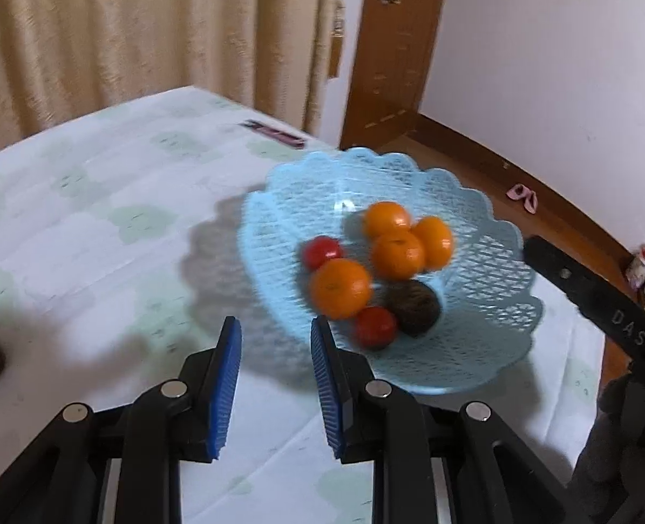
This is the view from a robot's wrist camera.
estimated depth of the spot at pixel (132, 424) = 5.7cm.
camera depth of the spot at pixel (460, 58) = 184.0cm.
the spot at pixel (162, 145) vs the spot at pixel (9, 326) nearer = The spot at pixel (9, 326).
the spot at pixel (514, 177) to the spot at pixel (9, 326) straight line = 258.2cm.
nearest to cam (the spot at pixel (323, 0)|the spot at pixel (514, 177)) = The spot at pixel (323, 0).
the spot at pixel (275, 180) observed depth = 23.4cm.
